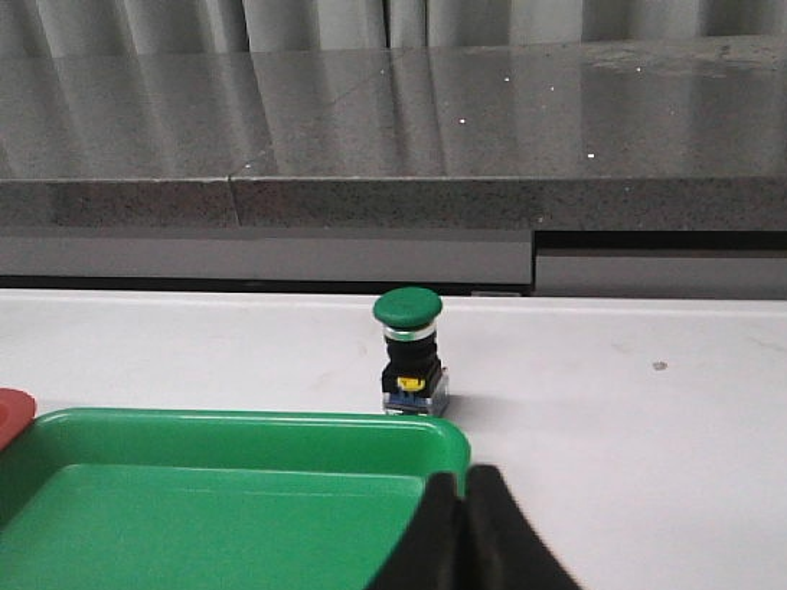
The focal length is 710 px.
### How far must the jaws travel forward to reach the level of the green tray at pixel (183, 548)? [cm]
The green tray at pixel (183, 548): 18.4 cm.

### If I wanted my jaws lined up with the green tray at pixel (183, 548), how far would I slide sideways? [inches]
Should be 5.3 in left.

